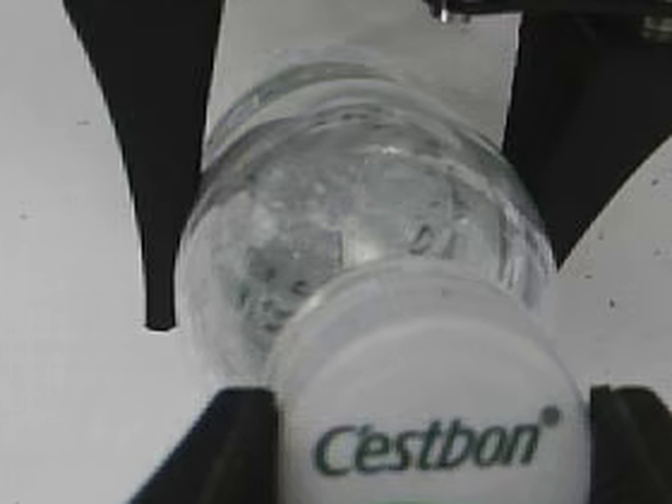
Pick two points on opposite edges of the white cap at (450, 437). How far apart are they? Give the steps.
True size ~ 2.8 cm
Opposite edges: (281, 453), (587, 425)
Size in the image = sqrt((587 - 281)**2 + (453 - 425)**2) = 307 px
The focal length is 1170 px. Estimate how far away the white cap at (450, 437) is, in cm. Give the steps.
Depth = focal length * true size / size in the image = 1170 * 2.8 / 307 = 10.7 cm
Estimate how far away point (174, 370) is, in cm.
28.1
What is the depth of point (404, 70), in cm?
27.7
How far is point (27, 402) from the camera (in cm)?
27.7
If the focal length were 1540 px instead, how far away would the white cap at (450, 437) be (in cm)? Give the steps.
Depth = focal length * true size / size in the image = 1540 * 2.8 / 307 = 14.0 cm
